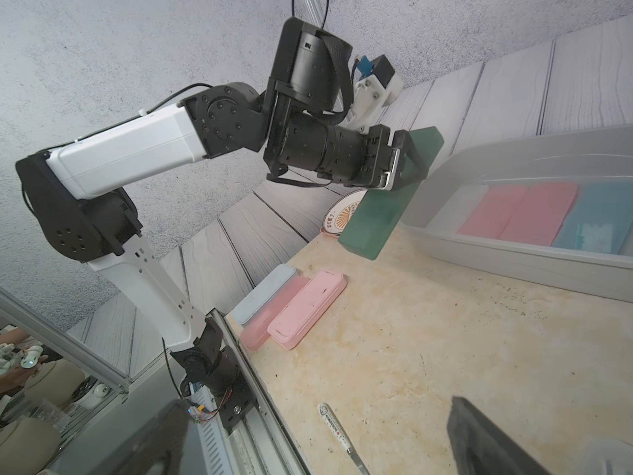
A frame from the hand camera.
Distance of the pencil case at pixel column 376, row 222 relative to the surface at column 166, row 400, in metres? about 0.604 metres
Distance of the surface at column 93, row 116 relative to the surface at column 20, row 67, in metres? about 0.121 metres
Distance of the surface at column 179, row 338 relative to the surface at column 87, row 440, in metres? about 0.452 metres
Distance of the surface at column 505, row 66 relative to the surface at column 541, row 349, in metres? about 0.592 metres
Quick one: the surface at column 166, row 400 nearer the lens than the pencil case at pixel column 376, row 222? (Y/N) N
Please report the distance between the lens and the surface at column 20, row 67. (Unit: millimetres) about 537 millimetres
